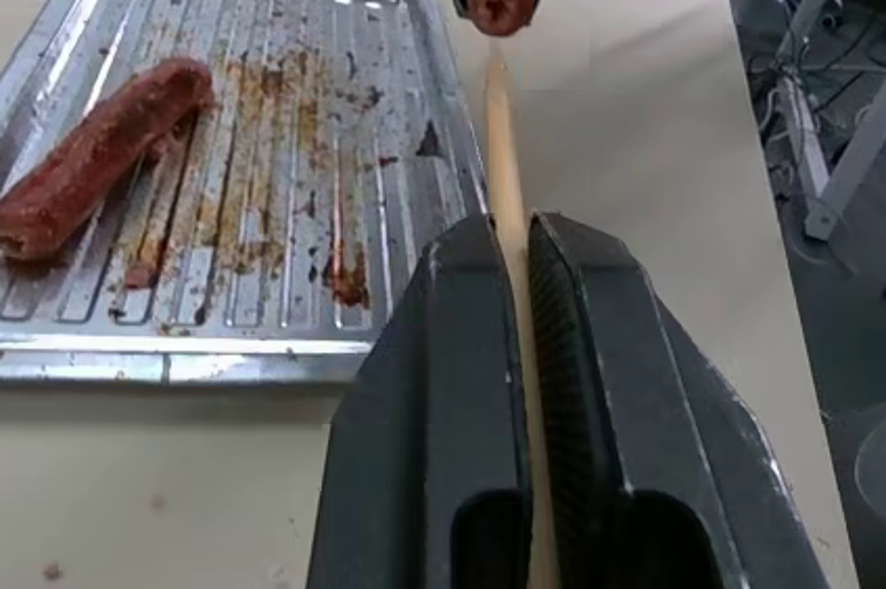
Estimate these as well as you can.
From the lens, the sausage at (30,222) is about 7.6 inches away.
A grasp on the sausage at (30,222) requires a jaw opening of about 0.7 inches.
